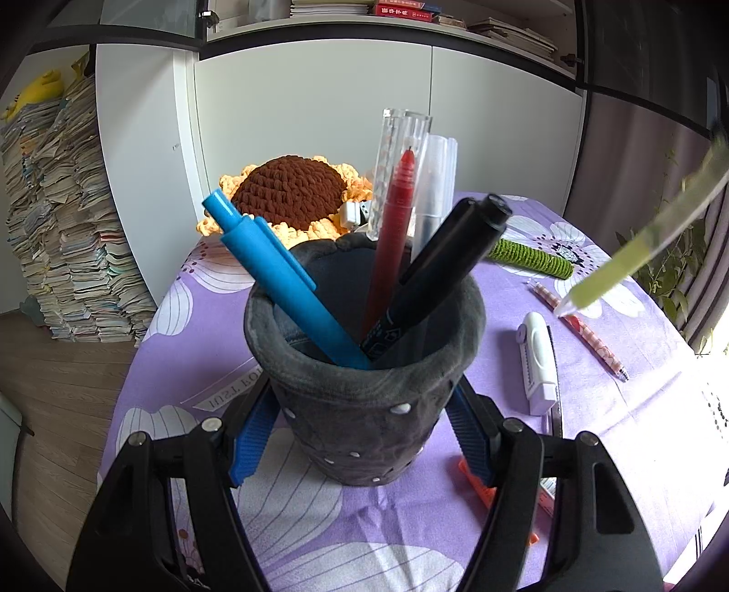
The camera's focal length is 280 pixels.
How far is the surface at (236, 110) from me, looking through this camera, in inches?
The depth is 18 in.
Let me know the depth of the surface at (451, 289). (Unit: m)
0.07 m from the camera.
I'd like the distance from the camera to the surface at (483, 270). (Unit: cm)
I'd say 27 cm.
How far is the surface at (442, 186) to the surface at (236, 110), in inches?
The distance is about 24 in.
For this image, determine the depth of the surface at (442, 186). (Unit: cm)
8 cm, roughly.
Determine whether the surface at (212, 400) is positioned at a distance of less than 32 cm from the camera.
yes
